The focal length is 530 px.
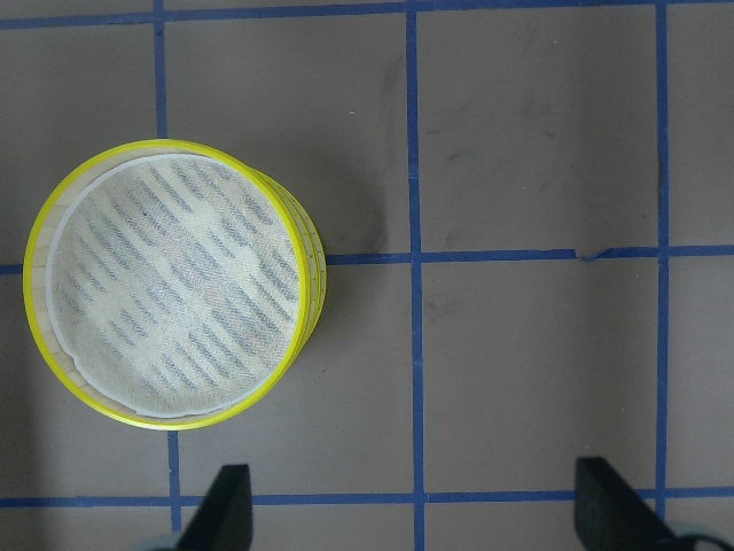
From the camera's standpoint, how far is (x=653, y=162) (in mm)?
505

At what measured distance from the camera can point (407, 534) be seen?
1.742ft

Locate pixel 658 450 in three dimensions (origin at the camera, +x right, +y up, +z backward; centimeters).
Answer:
(28.3, -17.1, -52.0)

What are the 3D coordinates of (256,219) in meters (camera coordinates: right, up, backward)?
(-0.091, 0.045, -0.430)

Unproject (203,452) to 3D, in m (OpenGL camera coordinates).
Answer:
(-0.165, -0.177, -0.532)

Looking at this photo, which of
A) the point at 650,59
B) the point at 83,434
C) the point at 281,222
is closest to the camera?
the point at 281,222

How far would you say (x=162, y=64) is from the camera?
1.676 ft

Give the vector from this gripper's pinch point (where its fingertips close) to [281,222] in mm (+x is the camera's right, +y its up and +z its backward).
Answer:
(-82, 101, -269)

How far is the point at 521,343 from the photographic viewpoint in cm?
51.8

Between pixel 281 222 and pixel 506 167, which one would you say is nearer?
pixel 281 222

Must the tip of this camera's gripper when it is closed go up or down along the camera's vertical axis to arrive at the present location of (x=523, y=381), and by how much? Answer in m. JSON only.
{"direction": "down", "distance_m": 0.046}

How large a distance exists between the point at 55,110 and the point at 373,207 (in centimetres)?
32.3

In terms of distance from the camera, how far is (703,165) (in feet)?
1.651

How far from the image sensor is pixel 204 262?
0.433 meters

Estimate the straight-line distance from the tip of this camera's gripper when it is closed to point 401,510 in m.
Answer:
0.410

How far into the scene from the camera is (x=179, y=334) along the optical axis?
0.435 m

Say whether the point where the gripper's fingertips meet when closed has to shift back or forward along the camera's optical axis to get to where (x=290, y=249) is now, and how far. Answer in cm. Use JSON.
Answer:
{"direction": "forward", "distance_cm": 26.9}

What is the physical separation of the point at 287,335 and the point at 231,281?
0.063 m

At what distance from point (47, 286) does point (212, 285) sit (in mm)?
123

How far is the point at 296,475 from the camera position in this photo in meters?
0.531

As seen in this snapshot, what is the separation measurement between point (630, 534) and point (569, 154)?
0.447 m

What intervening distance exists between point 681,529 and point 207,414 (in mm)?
470

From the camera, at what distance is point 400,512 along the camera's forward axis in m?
0.530

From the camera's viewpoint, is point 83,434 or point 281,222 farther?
point 83,434

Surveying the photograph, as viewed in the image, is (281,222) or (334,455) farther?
(334,455)

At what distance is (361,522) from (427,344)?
7.49 inches

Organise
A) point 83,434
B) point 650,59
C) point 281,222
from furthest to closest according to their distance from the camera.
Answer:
1. point 83,434
2. point 650,59
3. point 281,222
